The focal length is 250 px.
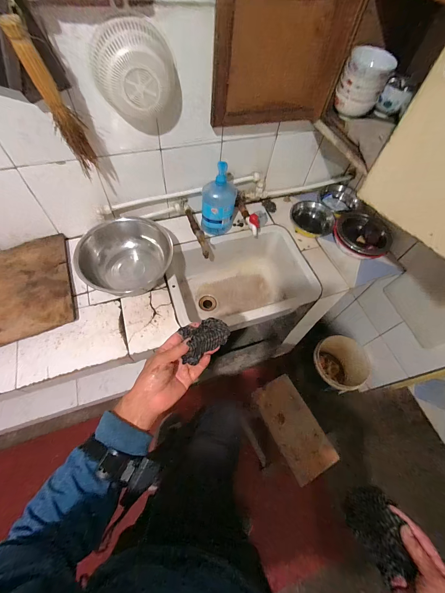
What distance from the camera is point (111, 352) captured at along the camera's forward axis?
0.769 metres

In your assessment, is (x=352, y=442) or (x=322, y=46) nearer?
(x=322, y=46)

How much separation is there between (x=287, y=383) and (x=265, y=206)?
0.762 m

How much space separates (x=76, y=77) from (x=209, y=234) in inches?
23.33

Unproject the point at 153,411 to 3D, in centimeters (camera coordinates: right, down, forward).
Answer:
(-11.2, 18.5, 40.8)

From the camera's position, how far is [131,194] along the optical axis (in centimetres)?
89.8

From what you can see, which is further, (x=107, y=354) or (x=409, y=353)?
(x=409, y=353)

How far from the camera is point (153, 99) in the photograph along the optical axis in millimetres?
608

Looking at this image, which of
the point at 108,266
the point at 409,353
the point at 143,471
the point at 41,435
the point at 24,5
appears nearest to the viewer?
the point at 143,471

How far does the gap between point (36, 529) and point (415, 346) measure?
127.5 centimetres

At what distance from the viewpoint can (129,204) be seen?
913 mm

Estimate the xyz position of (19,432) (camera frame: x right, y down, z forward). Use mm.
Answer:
(-986, 660, 1225)

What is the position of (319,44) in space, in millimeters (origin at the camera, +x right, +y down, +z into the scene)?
(255, -662, 665)

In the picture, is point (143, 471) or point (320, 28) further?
point (320, 28)

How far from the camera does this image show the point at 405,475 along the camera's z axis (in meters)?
1.324

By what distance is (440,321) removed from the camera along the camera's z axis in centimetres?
94.8

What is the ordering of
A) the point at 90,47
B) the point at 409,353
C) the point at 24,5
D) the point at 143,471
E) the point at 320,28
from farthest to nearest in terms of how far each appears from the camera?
the point at 409,353
the point at 320,28
the point at 90,47
the point at 24,5
the point at 143,471

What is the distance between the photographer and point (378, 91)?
74.0 cm

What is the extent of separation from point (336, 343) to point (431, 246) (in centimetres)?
98.4

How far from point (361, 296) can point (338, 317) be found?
20.7 centimetres

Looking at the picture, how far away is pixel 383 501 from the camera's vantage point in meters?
0.430

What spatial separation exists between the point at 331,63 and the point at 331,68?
0.013m

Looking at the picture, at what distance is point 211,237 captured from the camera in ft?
3.358
